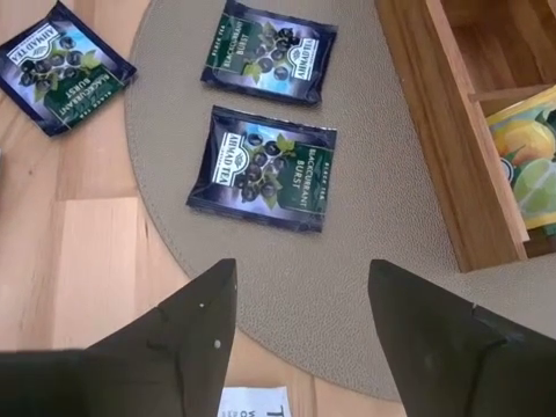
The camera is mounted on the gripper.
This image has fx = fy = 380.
Tell me the distance between pixel [88, 321] and pixel [246, 304].
(A) 4 centimeters (B) 6 centimeters (C) 8 centimeters
C

Distance of pixel [338, 308] from the lens?
(A) 13 centimeters (B) 20 centimeters
B

Tell me the distance from the viewpoint to pixel [475, 292].
(A) 40 centimeters (B) 21 centimeters
B

Is pixel [525, 63] at a shallower depth than pixel [88, 321]?
(A) Yes (B) No
B

What's the camera's distance to pixel [246, 304]?
(A) 40 centimeters (B) 20 centimeters
B

For the log: distance between pixel [323, 270] and pixel [475, 292]?
(A) 13 centimeters (B) 9 centimeters (C) 20 centimeters
B

depth of pixel [82, 137]
(A) 22 centimeters (B) 34 centimeters (C) 9 centimeters (D) 14 centimeters
A

